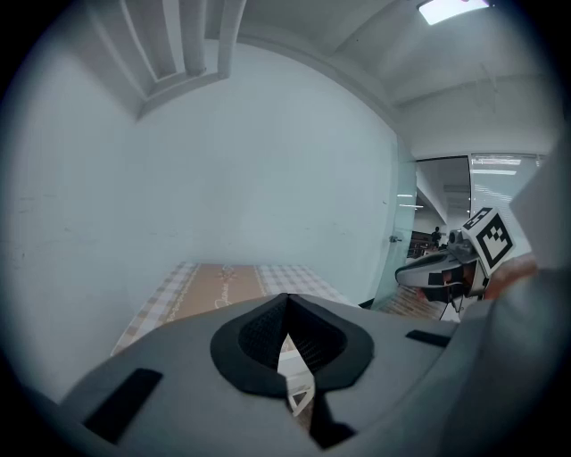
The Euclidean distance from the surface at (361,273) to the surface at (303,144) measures 1.431 m.
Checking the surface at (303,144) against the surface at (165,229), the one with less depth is the surface at (165,229).
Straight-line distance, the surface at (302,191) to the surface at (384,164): 1.237 m.
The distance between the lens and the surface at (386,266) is 1.433 m.
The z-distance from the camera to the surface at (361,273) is 1.389 m.
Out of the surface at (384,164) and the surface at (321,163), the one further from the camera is the surface at (384,164).
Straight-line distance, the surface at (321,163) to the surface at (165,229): 1.152 m.
